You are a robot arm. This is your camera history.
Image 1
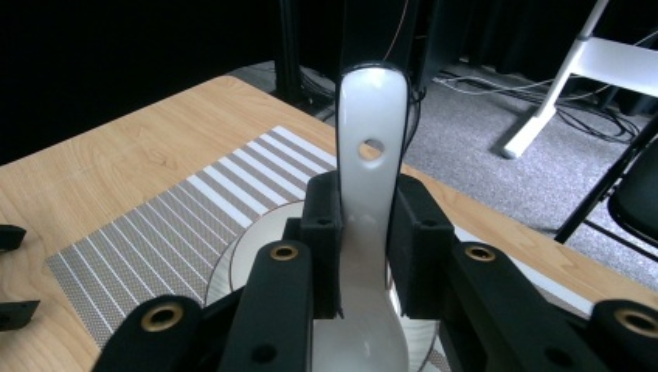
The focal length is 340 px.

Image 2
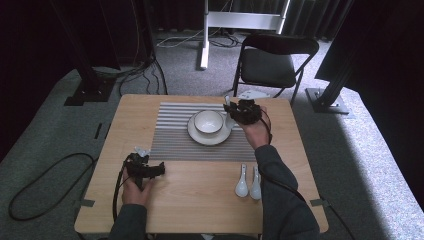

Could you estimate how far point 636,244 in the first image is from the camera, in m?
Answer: 1.08m.
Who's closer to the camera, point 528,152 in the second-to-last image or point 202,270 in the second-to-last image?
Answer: Point 202,270 in the second-to-last image.
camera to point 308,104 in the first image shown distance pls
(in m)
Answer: 1.56m.
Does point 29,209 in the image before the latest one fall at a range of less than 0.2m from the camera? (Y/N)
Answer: N.
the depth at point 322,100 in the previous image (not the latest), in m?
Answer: 1.60m.
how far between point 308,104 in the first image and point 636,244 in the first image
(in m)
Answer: 1.32m.
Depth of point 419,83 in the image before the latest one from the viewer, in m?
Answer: 1.58m.
